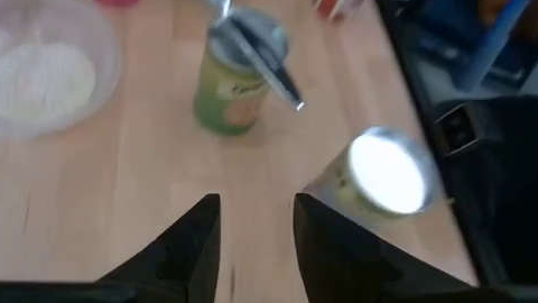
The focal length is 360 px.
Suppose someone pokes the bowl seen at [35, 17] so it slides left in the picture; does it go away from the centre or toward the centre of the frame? Away from the centre.
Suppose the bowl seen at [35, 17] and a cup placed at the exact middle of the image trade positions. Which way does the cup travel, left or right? Left.
